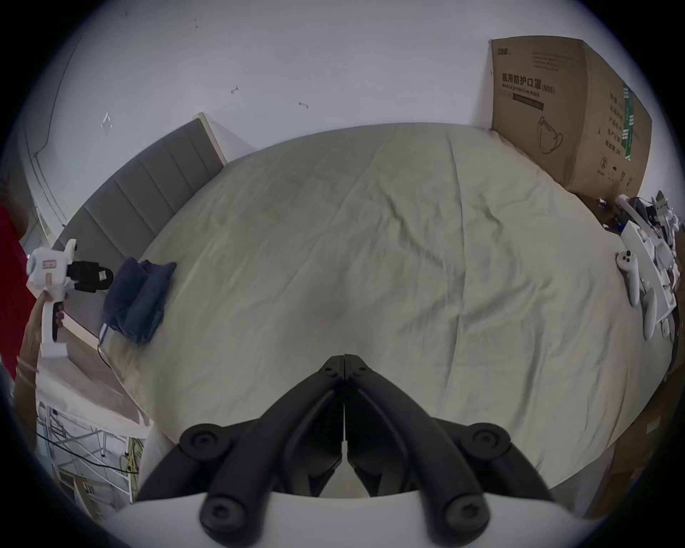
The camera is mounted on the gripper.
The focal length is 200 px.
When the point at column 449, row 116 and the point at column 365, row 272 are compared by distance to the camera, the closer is the point at column 365, row 272.
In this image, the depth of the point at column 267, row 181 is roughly 55.1 cm.
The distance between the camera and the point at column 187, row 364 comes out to 22.8 cm.
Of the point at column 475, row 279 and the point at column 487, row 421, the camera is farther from the point at column 475, row 279.
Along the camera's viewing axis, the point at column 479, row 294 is 20.9 cm out.
